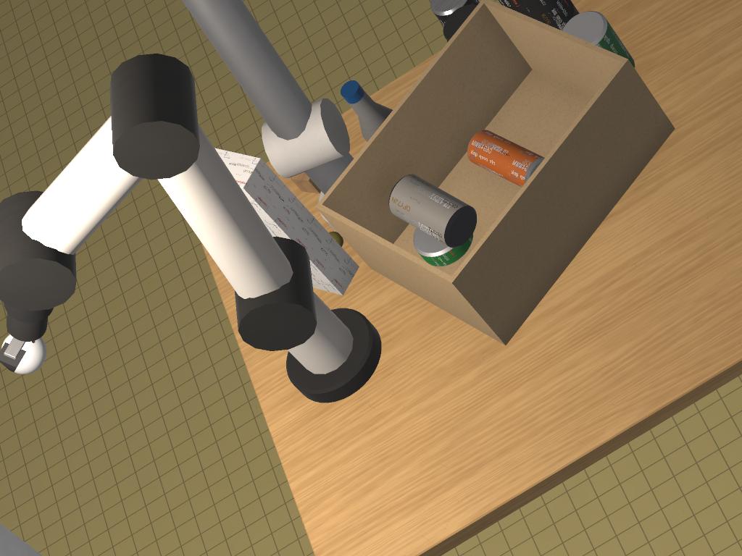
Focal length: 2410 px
Input: Quick one: depth of the can @ (503, 157) (m)? Format: JSON
Output: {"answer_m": 3.51}
Input: Which has the larger depth value, the spot at (582, 94) or the spot at (20, 98)? Format: JSON
Output: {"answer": "spot at (20, 98)"}
Input: Relative to the spot at (165, 160), how far back does the spot at (403, 148) sit (m)? Format: JSON
Output: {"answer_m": 0.47}
Input: Camera-to-spot at (593, 137) range (m)? Format: JSON
Output: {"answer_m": 3.34}
Input: Please report the distance between the lens and the spot at (506, 376). In m, please. Format: JSON
Output: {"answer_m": 3.36}
Input: The spot at (217, 7) is less than 1 m from camera, true? Format: JSON
Output: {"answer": false}
Input: If you measured straight from the spot at (403, 148) to the can @ (503, 157) with a ruler, what would you get (m)? Format: JSON
Output: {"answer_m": 0.15}
Input: how far apart the spot at (217, 7) and the spot at (20, 98)
In m, please. Format: JSON
Output: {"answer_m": 2.33}
